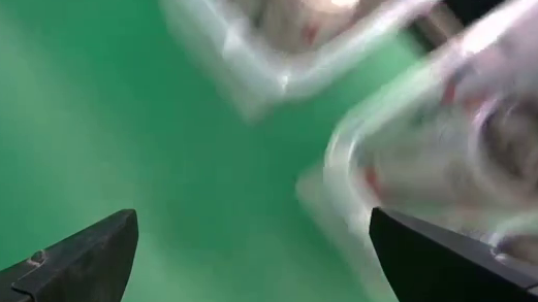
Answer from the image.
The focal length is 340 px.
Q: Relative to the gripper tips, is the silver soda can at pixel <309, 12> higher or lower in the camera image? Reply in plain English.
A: The silver soda can at pixel <309, 12> is higher in the camera image.
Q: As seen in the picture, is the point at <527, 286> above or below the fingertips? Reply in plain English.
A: In the picture, the point at <527, 286> is below the fingertips.
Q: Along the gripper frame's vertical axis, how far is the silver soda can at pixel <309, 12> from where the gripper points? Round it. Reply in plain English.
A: The gripper should go 8 cm up.
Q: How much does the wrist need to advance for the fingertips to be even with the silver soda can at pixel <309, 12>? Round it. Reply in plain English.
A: Roughly 16 cm ahead of the tips.
